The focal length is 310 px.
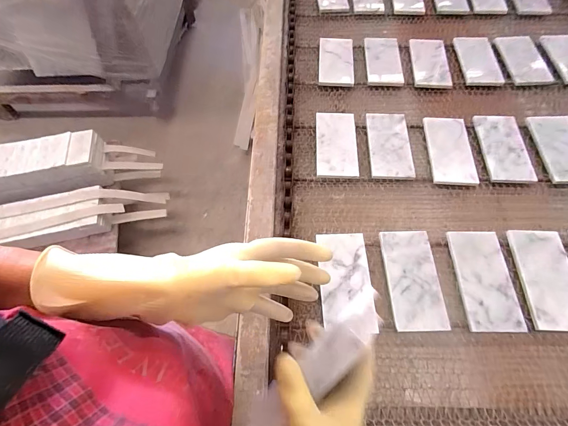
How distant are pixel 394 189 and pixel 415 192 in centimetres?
4.0

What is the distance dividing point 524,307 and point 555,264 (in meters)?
0.088

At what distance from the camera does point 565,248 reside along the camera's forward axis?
0.546 m

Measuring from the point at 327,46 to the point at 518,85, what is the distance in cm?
45.4

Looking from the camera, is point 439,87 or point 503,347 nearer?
point 503,347

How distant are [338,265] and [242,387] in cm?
22.4

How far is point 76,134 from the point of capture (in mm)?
1214

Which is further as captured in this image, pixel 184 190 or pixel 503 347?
pixel 184 190

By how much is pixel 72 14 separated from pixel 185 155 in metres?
0.880

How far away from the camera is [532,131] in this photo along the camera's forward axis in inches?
25.50

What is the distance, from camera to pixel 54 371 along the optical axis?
21.7 cm

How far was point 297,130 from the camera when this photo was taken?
2.193 ft

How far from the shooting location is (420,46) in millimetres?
777

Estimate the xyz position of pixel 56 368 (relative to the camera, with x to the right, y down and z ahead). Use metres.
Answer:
(-0.157, 0.107, 0.219)

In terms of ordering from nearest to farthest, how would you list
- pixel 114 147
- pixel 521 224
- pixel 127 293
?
pixel 127 293, pixel 521 224, pixel 114 147

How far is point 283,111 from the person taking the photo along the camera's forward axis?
2.269 feet

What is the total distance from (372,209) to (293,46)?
1.621 ft

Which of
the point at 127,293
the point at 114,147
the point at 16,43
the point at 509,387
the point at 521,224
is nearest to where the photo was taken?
the point at 127,293

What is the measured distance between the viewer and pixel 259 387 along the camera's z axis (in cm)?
44.0

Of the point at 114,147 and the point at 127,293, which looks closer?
the point at 127,293

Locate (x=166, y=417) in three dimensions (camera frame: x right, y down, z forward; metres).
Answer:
(-0.082, 0.142, 0.223)

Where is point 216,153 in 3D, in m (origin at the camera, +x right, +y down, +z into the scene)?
(-0.399, -0.356, 1.850)

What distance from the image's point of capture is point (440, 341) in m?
0.489
